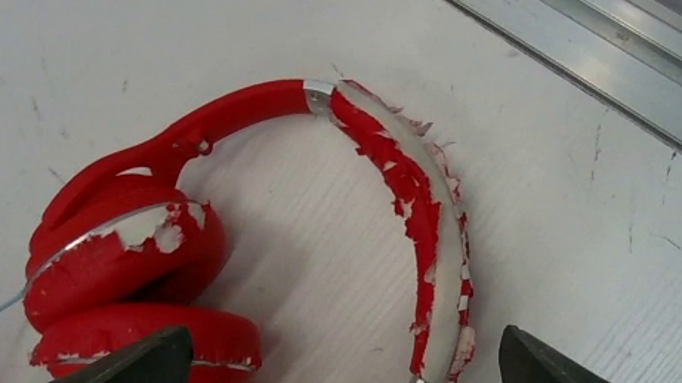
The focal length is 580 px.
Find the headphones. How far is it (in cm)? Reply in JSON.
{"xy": [126, 249], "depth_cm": 21.9}
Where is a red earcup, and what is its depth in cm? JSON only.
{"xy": [225, 337], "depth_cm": 23.0}
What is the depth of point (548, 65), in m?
0.256
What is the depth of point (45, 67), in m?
0.323
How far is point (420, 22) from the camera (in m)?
0.268
